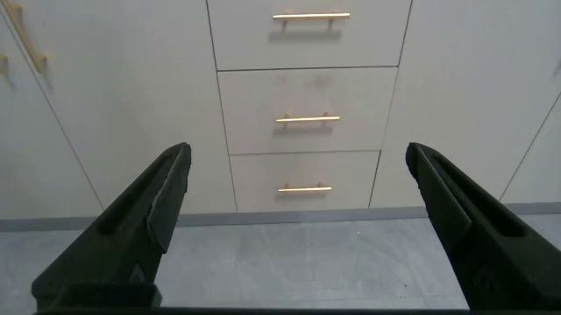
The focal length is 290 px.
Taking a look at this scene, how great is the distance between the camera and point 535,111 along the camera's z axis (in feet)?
2.344

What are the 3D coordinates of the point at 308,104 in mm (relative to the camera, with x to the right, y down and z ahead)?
(69, -127, 675)

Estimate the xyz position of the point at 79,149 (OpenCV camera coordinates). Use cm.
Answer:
(-52.4, -2.4, 74.4)

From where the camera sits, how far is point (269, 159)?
30.17 inches

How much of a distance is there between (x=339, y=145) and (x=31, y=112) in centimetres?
76.0

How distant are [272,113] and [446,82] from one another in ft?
1.352

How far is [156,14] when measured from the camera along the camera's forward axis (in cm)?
55.8

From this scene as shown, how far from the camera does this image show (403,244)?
2.862 ft

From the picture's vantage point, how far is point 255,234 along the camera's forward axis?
92.6 cm

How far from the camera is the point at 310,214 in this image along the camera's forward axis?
94.9cm

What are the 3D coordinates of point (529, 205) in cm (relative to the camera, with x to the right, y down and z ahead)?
(81.7, 15.3, 92.3)

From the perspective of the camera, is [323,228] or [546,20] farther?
[323,228]

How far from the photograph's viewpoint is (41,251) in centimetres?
90.2

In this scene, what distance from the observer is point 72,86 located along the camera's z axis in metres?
0.642

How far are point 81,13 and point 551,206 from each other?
1421 millimetres

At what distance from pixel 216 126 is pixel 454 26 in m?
0.567

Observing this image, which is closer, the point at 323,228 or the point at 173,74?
the point at 173,74

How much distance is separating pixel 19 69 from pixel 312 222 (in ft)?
2.830

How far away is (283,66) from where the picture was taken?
62.1cm

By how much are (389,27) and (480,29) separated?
196mm

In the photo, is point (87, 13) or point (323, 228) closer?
point (87, 13)
